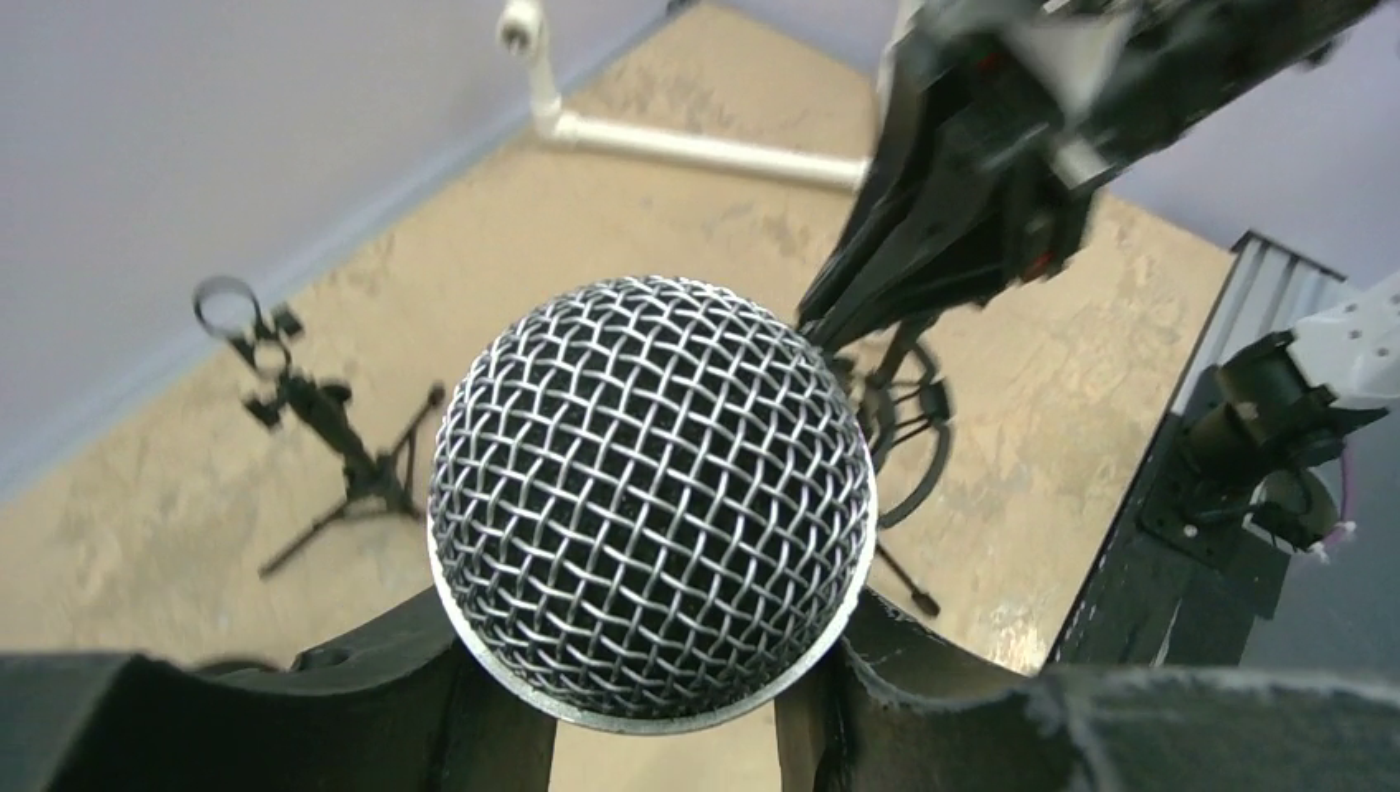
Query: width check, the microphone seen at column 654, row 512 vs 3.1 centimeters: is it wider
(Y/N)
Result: Y
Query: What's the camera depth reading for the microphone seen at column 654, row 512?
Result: about 7 centimeters
